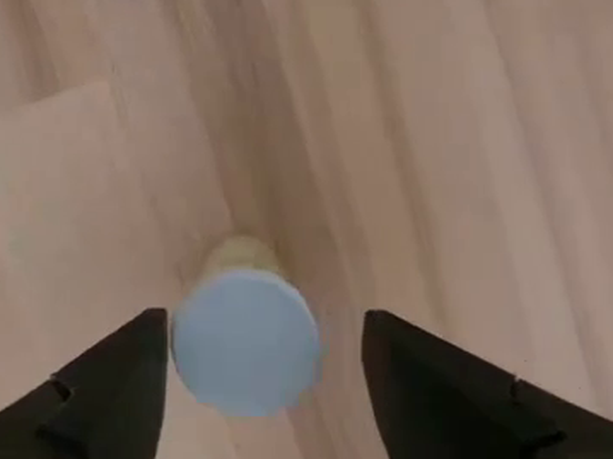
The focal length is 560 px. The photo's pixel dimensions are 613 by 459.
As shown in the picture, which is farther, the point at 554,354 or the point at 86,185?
the point at 554,354

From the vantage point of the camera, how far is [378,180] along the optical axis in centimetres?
15.9

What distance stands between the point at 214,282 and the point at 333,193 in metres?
0.069

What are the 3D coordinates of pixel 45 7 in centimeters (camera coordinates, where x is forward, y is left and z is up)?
(14.3, 7.1, 6.1)

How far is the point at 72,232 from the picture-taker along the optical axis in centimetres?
15.2

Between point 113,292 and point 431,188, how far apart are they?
3.76 inches

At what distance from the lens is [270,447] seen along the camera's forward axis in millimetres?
168

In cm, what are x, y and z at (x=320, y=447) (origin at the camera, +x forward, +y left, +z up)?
(16.9, -0.4, -6.6)

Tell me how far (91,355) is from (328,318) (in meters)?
0.094

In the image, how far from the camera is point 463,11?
15.4cm

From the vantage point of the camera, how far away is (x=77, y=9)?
14.4cm

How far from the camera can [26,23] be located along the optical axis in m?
0.143

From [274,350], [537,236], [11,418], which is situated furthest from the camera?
[537,236]

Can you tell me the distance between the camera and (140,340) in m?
0.085

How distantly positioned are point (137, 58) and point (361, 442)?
130mm

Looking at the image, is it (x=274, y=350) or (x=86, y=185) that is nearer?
(x=274, y=350)

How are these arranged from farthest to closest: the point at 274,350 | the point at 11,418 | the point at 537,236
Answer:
1. the point at 537,236
2. the point at 274,350
3. the point at 11,418

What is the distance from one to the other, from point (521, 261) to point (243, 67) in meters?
0.095

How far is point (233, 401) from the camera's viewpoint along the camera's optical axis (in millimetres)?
99

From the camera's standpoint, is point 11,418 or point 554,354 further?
point 554,354

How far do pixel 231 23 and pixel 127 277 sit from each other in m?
0.077

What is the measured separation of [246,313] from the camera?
0.097 m

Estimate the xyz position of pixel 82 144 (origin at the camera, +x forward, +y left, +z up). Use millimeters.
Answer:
(149, 63, 24)
